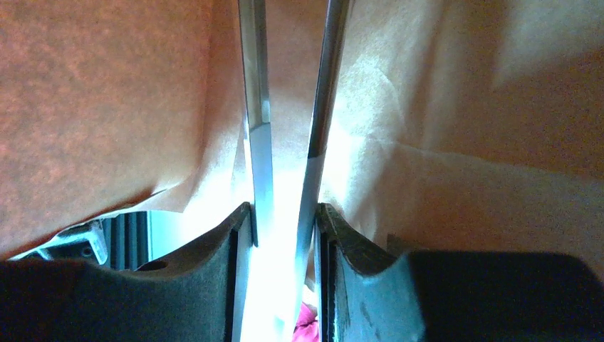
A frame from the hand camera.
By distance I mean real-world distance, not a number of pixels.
how far is it pixel x=250, y=218 to pixel x=340, y=229
Reply in plain English.
Answer:
1.8 inches or so.
Say which is more distant from the camera: pixel x=358, y=261 or pixel x=246, y=265. Reply in plain English.
Answer:
pixel x=246, y=265
Distance of pixel x=340, y=229 from the lens? Reply in plain English.
Answer:
That's 4.2 inches.
Distance of pixel x=350, y=315 from the lens? Reply in plain English.
Answer:
Maybe 2.6 inches.
So how far away from us is pixel x=477, y=291 in this picture? Reply in plain English.
Answer:
It's about 1.3 inches away.
